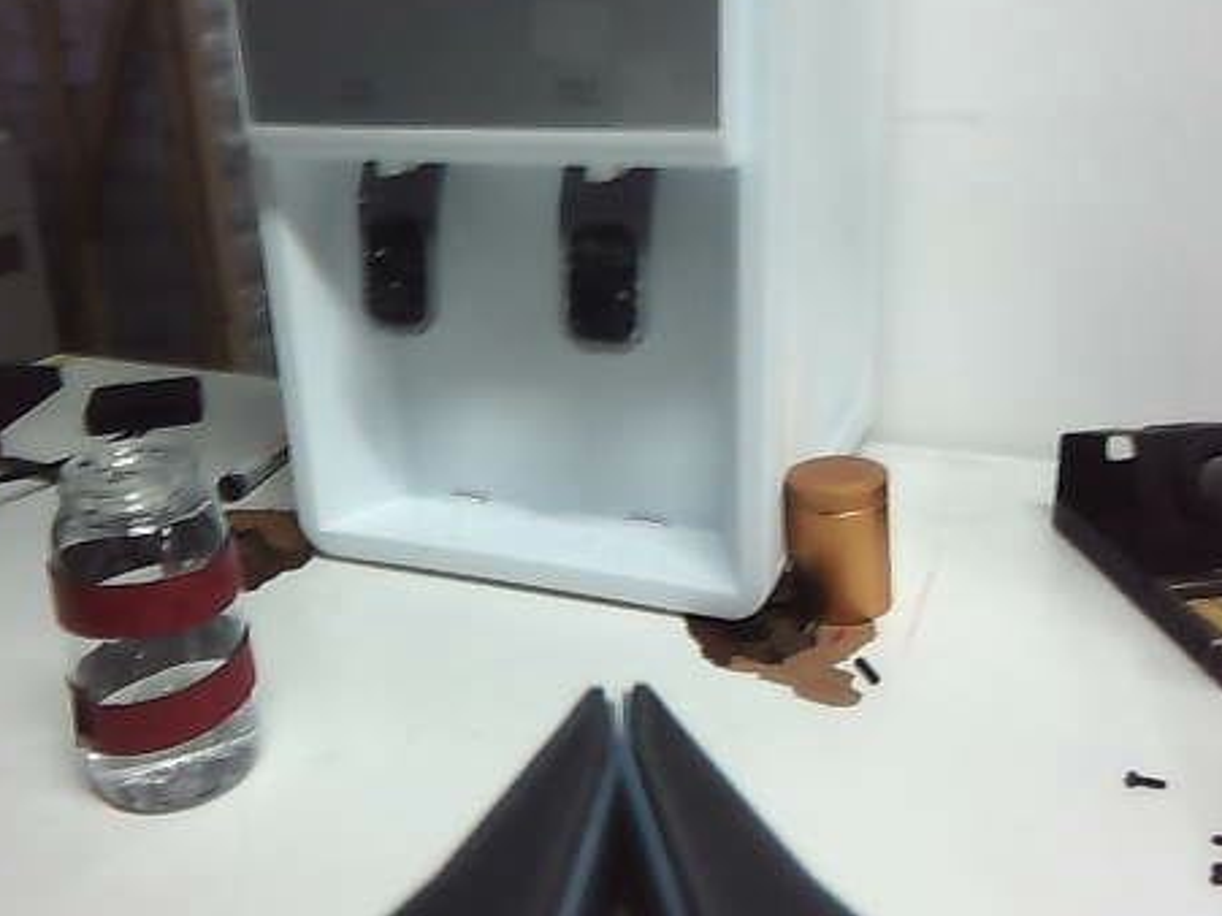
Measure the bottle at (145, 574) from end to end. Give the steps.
Physical size ≈ 13.8 cm
Opposite edges: (124, 440), (182, 806)
Size in pixels = sqrt((182 - 124)^2 + (806 - 440)^2) = 371 px
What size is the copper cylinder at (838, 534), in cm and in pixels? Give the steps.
Physical size ≈ 7.7 cm
Opposite edges: (838, 456), (838, 621)
Size in pixels = 621 - 456 = 165 px
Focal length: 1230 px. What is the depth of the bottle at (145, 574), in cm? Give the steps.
Distance = focal length * physical size / size in pixels = 1230 * 13.8 / 371 = 45.8 cm
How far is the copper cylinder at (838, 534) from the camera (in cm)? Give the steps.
Distance = focal length * physical size / size in pixels = 1230 * 7.7 / 165 = 57.4 cm
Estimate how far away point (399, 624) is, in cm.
58.5
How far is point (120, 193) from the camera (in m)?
2.263
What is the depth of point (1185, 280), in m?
0.690
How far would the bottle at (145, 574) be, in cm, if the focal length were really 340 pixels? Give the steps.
Distance = focal length * physical size / size in pixels = 340 * 13.8 / 371 = 12.6 cm
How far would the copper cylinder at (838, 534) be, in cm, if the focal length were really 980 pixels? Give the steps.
Distance = focal length * physical size / size in pixels = 980 * 7.7 / 165 = 45.7 cm
